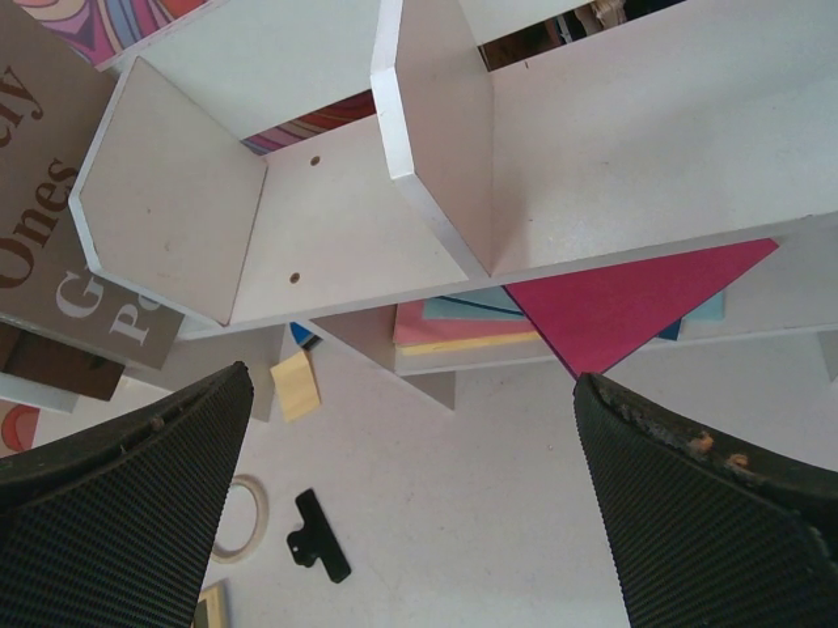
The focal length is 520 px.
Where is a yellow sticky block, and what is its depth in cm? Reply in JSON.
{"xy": [295, 382], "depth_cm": 62.5}
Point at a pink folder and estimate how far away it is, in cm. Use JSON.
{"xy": [597, 314], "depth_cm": 35.2}
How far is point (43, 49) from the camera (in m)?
0.289
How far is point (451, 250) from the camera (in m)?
0.245
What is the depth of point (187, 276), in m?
0.326
